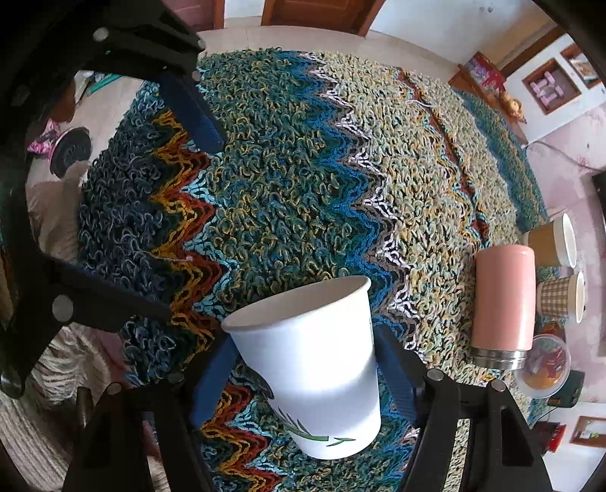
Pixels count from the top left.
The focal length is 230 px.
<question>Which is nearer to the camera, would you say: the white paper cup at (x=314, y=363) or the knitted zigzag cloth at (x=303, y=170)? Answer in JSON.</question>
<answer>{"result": "white paper cup"}</answer>
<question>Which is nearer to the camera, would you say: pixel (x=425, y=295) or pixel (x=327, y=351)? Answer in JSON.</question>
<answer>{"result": "pixel (x=327, y=351)"}</answer>
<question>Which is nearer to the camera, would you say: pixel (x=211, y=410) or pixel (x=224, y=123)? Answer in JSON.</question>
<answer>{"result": "pixel (x=211, y=410)"}</answer>
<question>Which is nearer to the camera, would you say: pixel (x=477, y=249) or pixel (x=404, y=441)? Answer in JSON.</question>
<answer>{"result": "pixel (x=404, y=441)"}</answer>
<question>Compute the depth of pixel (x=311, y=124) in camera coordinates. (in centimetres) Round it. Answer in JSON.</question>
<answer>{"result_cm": 17}</answer>
